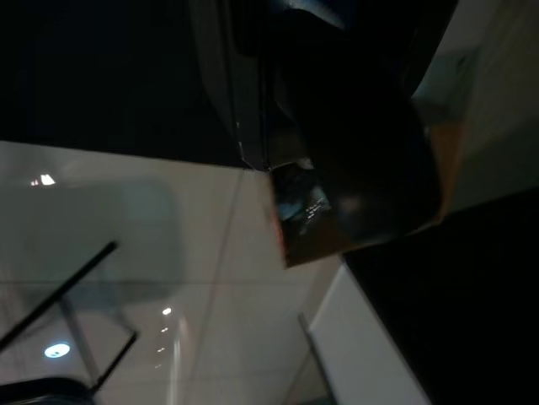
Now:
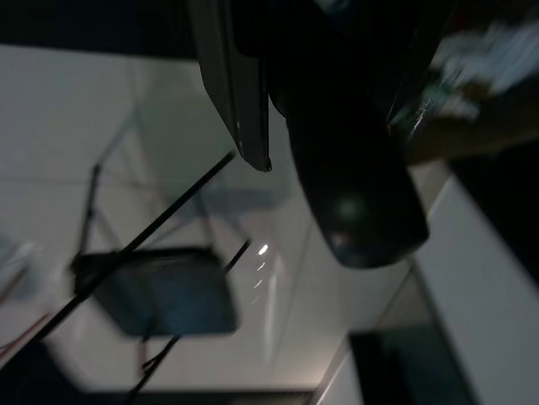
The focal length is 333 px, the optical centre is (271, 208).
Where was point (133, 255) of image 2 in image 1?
out of view
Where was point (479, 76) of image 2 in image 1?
hidden
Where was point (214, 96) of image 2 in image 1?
on the gripper
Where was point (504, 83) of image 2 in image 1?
hidden
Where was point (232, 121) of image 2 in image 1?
on the gripper
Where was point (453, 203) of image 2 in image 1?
[347, 292]
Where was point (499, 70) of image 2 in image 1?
hidden
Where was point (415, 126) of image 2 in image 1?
[309, 221]
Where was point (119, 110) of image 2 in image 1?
out of view
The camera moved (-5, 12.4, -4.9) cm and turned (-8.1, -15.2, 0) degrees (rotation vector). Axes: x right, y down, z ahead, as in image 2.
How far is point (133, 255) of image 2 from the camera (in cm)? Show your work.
In image 1: out of view, so can't triangulate
Depth ≈ 76.9 cm
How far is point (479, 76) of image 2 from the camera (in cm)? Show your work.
In image 1: hidden, so can't triangulate
Depth ≈ 72.0 cm
